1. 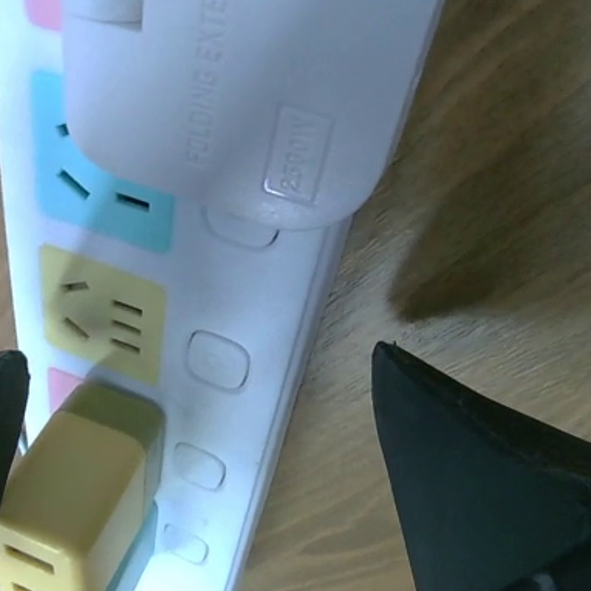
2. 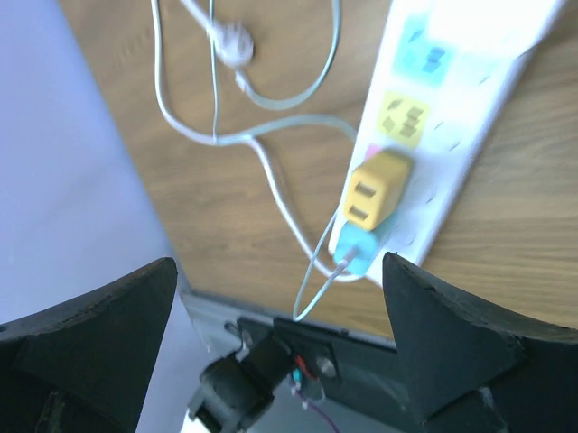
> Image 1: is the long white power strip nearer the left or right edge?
left
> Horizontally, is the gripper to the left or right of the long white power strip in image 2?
left
